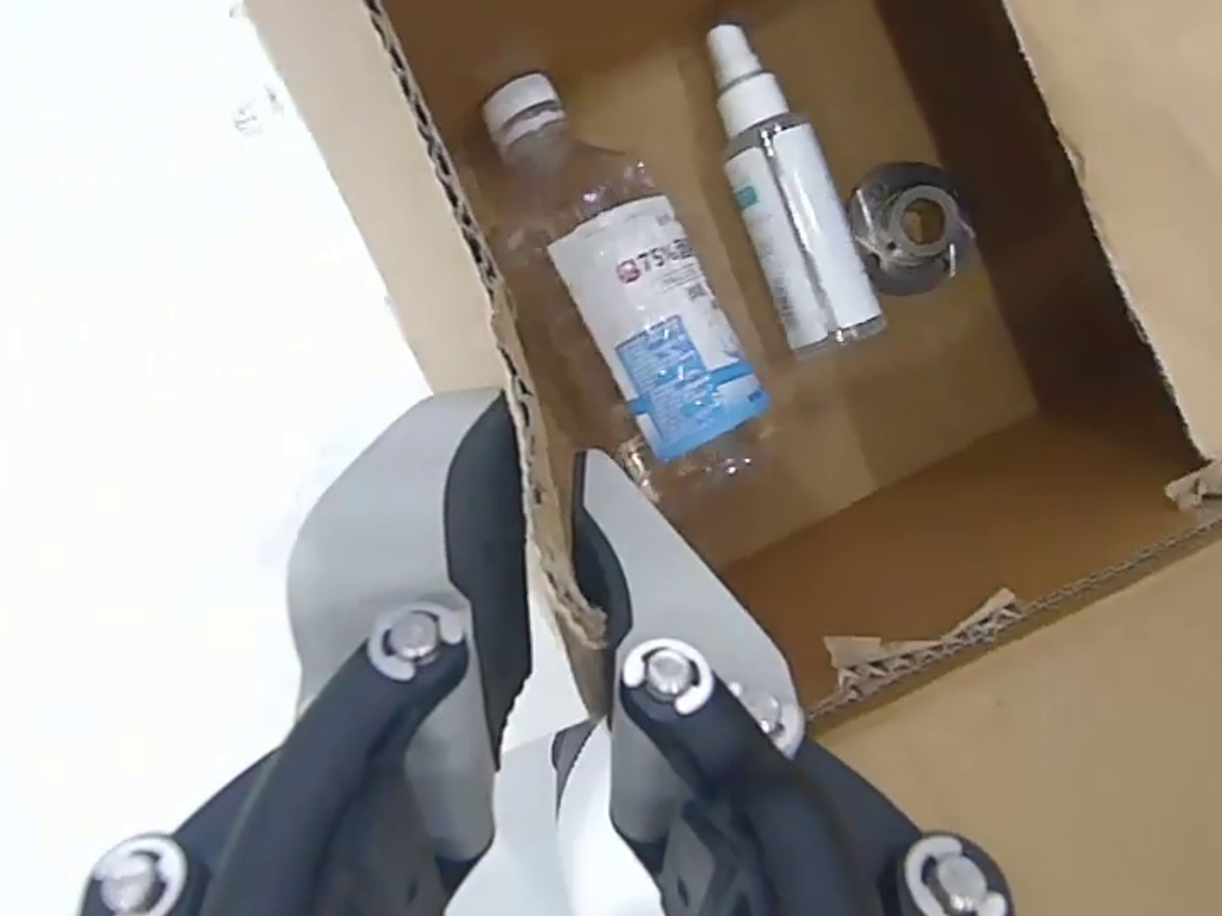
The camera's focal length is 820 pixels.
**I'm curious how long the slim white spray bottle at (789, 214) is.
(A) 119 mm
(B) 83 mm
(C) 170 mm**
A

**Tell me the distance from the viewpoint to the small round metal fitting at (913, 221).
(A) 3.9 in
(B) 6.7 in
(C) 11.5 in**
C

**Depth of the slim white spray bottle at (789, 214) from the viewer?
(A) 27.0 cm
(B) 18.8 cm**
A

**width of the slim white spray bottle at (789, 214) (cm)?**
3.2 cm

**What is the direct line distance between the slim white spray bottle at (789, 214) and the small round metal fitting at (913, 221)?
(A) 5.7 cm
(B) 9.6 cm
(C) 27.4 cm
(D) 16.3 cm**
A

